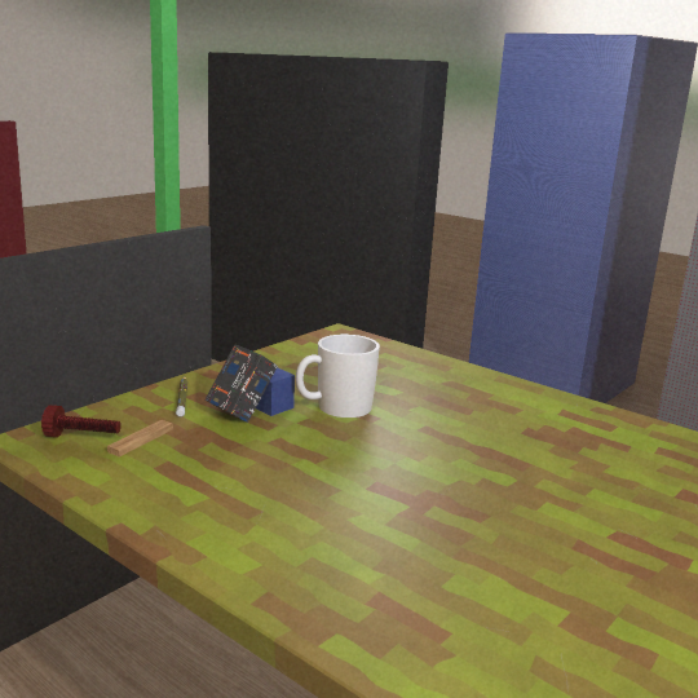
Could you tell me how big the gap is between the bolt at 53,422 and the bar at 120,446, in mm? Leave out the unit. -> 9
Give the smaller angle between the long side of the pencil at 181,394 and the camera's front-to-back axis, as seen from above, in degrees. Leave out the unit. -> 9
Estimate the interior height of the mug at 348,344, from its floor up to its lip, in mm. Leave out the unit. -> 86
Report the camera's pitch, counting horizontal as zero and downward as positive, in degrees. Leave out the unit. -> 20
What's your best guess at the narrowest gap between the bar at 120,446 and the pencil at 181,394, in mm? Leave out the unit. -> 31
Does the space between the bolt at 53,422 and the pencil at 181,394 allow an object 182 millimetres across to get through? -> no
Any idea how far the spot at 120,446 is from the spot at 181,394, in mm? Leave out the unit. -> 161
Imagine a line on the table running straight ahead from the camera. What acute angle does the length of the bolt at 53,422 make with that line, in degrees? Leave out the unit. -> 86
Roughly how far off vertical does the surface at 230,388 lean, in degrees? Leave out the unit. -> 37
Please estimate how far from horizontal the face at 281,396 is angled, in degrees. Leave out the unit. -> 90
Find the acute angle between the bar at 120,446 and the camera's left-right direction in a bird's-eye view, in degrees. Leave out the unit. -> 60
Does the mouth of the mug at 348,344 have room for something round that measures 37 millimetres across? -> yes
